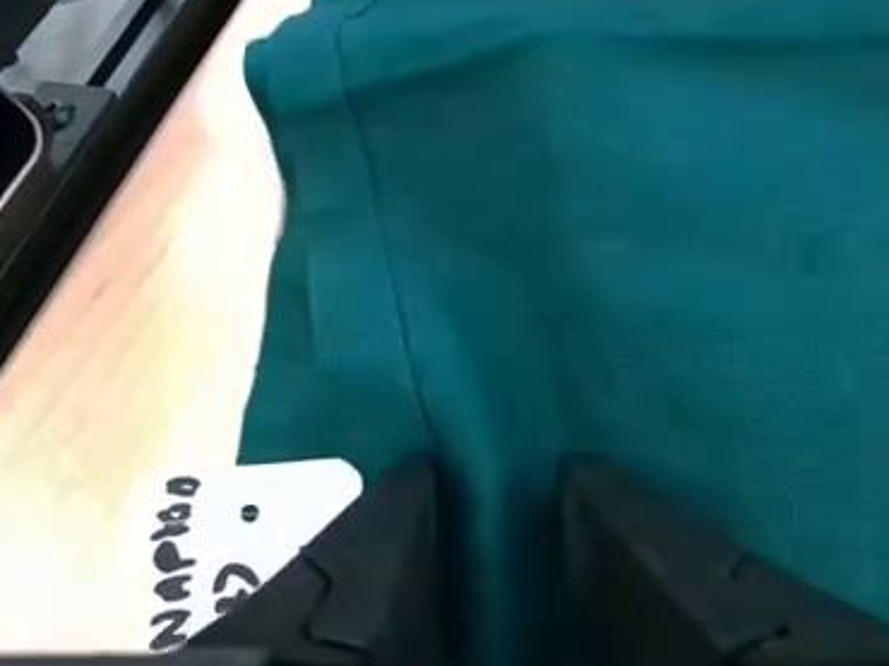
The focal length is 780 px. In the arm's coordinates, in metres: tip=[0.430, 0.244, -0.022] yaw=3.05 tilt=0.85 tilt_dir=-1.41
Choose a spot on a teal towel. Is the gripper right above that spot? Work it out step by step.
Teal towel: pixel (750, 183)
Where the gripper would land: (512, 490)
Gap right in the picture ≈ 0.038 m
Gap up in the picture ≈ 0.040 m
Picture right, in the arm's axes = (cos(yaw), sin(yaw)) = (cos(3.05), sin(3.05)) = (-0.996, 0.091)
Picture up, in the arm's axes = (-sin(yaw), cos(yaw)) = (-0.091, -0.996)
Move = gap right · picture right + gap up · picture up = 0.038 · (-0.996, 0.091) + 0.040 · (-0.091, -0.996) = (-0.041, -0.036) m
New position = tip + move = (0.430, 0.244) + (-0.041, -0.036) = (0.389, 0.208) m
Distance to move = √((-0.041)² + (-0.036)²) = 0.055 m
Lined up (within 0.02 m)? 0.055 ≥ 0.02, so no
